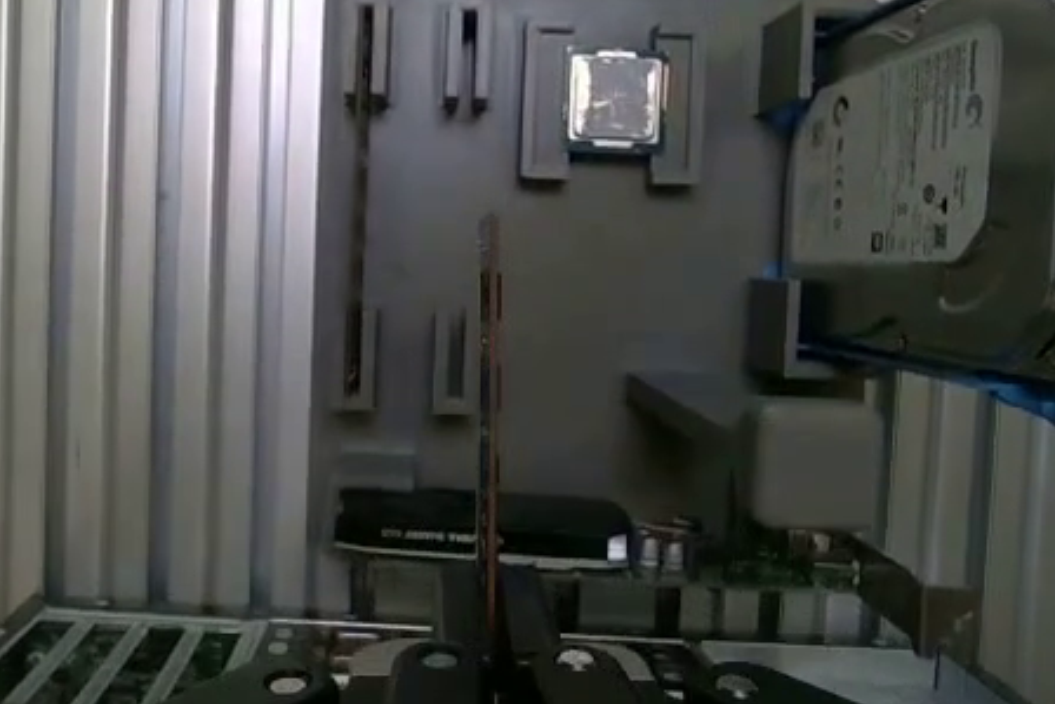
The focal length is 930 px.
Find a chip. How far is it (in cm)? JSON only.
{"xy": [620, 104], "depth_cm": 32.8}
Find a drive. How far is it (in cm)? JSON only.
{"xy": [938, 201], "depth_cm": 24.4}
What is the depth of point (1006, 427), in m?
0.354
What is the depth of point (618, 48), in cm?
33.1
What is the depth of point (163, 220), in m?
0.348
